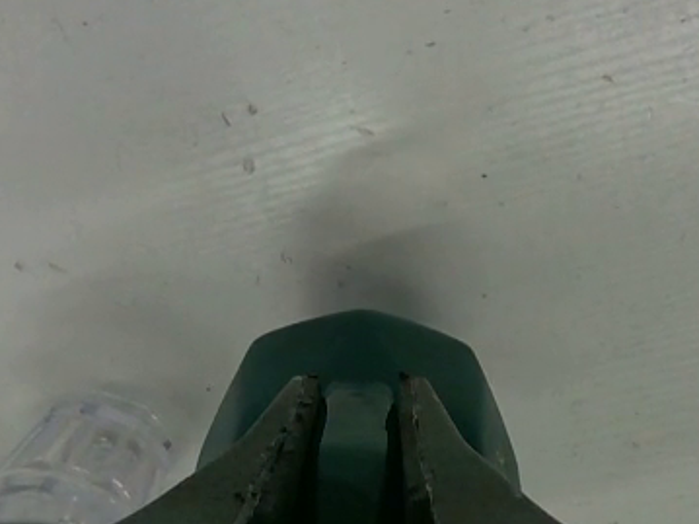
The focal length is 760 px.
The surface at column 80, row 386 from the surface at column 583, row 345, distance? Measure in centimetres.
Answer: 17.2 centimetres
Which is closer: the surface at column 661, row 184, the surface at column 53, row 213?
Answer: the surface at column 661, row 184
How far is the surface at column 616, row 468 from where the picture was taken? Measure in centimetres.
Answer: 25.8 centimetres
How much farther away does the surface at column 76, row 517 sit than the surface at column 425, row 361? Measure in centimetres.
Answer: 4.5 centimetres
